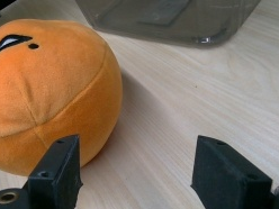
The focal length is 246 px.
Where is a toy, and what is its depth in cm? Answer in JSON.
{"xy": [38, 89], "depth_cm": 13.7}
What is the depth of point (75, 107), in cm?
14.6
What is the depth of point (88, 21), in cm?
34.0
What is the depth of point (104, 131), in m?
0.168
